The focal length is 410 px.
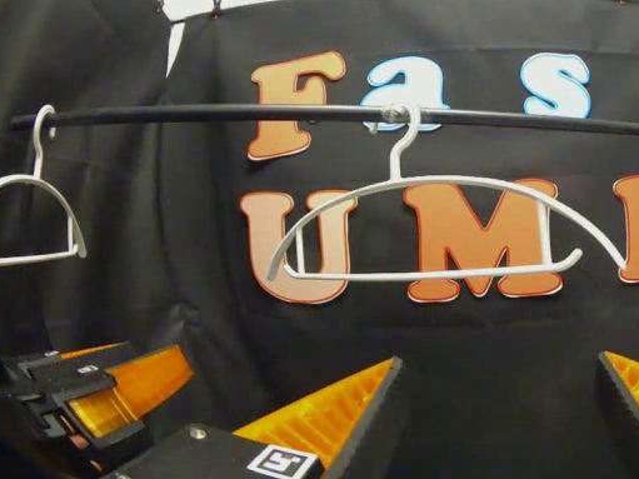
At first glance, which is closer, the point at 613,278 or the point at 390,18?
the point at 613,278

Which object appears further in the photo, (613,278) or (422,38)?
(422,38)

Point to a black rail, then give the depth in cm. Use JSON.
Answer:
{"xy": [354, 114], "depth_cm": 39.7}

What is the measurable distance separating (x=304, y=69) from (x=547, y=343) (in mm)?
1049

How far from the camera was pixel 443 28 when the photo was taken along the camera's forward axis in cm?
97.5

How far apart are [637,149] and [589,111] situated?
0.583 ft

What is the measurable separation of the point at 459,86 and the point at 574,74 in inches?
13.07

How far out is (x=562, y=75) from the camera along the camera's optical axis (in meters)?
0.837

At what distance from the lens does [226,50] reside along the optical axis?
1184 millimetres

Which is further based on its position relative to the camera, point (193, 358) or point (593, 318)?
point (193, 358)

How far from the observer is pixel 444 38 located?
0.969 metres

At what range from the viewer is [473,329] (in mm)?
864

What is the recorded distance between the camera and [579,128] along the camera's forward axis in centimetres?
37.2

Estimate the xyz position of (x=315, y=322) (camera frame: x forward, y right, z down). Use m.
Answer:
(1.009, -0.022, 0.234)

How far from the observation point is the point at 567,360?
2.563ft

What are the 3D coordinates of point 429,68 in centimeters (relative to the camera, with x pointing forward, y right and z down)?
(97.3, 27.4, -53.1)

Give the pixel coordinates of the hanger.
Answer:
(442,225)

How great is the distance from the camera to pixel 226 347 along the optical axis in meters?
1.066

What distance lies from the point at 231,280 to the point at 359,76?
72.9 cm
